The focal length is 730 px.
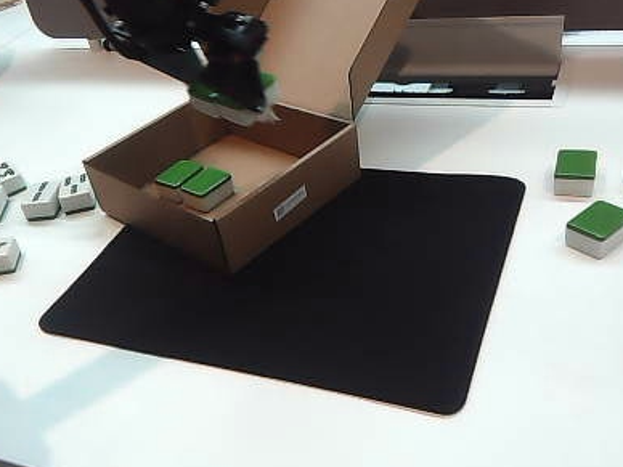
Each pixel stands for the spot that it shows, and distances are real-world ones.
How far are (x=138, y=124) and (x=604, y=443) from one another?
660 mm

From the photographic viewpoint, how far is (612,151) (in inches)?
28.07

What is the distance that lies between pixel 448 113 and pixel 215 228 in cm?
34.1

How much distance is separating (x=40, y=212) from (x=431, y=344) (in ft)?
1.44

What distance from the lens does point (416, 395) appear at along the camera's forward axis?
1.644 ft

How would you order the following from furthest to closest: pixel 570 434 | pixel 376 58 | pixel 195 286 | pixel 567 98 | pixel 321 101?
pixel 567 98 → pixel 321 101 → pixel 376 58 → pixel 195 286 → pixel 570 434

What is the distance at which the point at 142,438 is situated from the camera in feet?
1.65

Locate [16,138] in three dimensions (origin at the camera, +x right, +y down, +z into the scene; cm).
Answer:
(-38.0, -12.2, 92.9)

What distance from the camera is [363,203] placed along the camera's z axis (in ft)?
2.29

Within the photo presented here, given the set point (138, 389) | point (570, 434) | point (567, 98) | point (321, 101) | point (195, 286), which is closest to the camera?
point (570, 434)

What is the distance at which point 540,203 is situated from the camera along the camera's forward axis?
0.66 m

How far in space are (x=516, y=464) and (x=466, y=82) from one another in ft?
1.74

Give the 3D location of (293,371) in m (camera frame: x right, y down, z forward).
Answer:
(-0.014, 0.102, 0.534)

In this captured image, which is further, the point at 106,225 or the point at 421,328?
the point at 106,225

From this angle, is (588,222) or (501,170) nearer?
(588,222)

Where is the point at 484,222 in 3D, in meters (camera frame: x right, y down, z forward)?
(0.151, -0.010, 0.650)

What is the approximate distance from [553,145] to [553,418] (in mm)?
344

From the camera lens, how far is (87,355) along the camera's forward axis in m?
0.58

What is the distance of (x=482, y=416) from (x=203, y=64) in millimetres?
320

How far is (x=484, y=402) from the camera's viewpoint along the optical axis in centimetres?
49.2

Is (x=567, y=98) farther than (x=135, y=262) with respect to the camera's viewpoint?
Yes

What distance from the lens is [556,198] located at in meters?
0.67

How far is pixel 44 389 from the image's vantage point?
555mm
